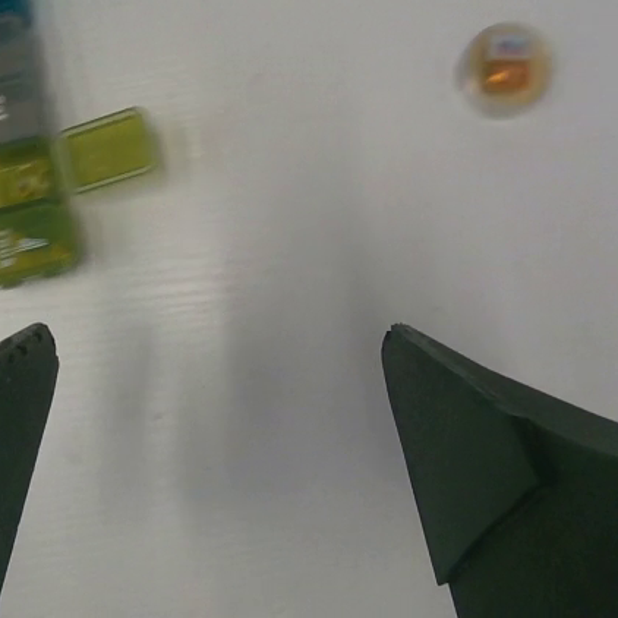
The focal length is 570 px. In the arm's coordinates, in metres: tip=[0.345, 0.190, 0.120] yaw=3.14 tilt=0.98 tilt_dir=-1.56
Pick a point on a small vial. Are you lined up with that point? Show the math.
Small vial: at (505, 66)
Spot straight below the gripper: (227, 333)
Offset right in the picture: about 0.122 m
Offset up in the picture: about 0.116 m
Picture right, in the arm's axes = (cos(yaw), sin(yaw)) = (cos(3.14), sin(3.14)) = (-1.000, 0.002)
Picture up, in the arm's axes = (-sin(yaw), cos(yaw)) = (-0.002, -1.000)
Move = offset right * picture right + offset up * picture up = 0.122 * (-1.000, 0.002) + 0.116 * (-0.002, -1.000) = (-0.122, -0.116) m
New position = tip + move = (0.345, 0.190) + (-0.122, -0.116) = (0.223, 0.074) m
Distance to move = sqrt((-0.122)^2 + (-0.116)^2) = 0.168 m
Lined up (within 0.02 m)? 0.168 >= 0.02, so no
